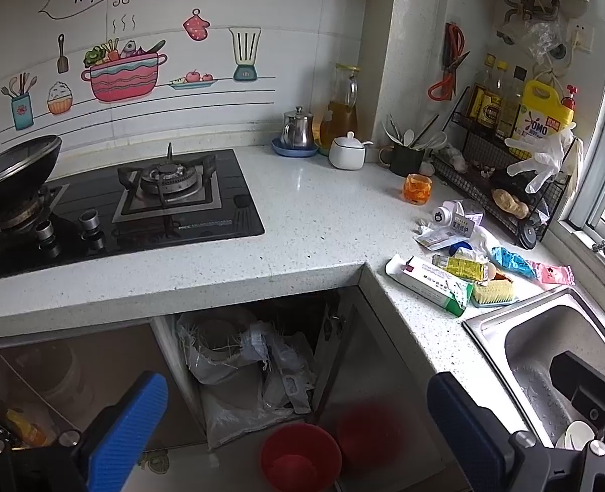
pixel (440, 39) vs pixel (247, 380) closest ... pixel (440, 39)
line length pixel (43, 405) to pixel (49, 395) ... 7 centimeters
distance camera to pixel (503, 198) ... 56 centimeters
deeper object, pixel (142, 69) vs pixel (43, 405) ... pixel (142, 69)
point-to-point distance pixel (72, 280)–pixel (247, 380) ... 61 centimeters
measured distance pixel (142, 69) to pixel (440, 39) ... 75 centimeters
